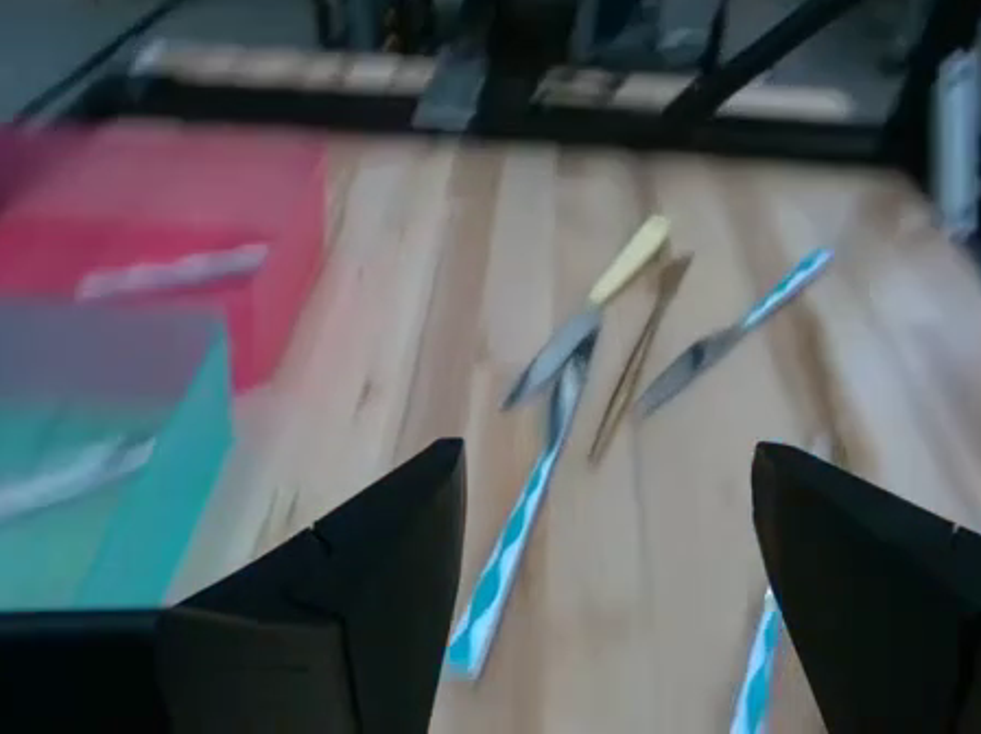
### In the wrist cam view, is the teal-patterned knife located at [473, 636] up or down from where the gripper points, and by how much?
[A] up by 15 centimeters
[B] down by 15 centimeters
B

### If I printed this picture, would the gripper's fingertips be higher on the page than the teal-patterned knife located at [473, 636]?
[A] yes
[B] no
A

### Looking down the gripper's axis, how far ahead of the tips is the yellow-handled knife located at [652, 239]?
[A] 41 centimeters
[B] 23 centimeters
A

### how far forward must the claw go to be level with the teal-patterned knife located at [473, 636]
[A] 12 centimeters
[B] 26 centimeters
A

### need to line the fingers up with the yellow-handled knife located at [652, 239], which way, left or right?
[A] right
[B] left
A

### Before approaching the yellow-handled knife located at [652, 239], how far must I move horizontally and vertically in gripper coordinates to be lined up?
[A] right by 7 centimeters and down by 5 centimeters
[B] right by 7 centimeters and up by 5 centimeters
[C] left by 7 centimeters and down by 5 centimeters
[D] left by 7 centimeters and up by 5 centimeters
A

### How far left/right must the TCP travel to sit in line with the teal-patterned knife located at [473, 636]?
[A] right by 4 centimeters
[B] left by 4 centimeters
B

